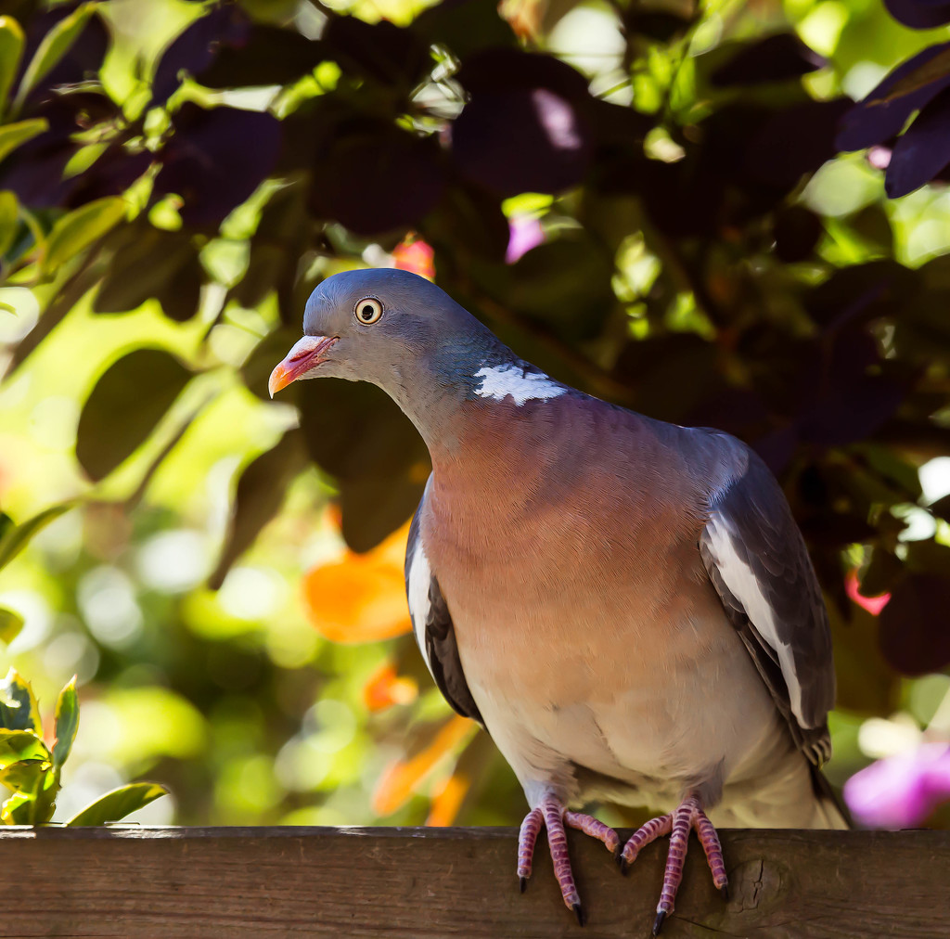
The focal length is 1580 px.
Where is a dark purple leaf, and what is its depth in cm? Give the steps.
Pixel: (260, 497)
Endpoints: (210, 586), (298, 430)
Size in pixels = √((298 - 210)² + (586 - 430)²) = 179 px
True size ≈ 6.5 cm
Depth = focal length · true size / size in pixels = 1580 · 6.5 / 179 = 57.4 cm
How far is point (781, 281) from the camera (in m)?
0.628
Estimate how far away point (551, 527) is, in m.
0.458
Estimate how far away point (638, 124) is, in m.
0.559
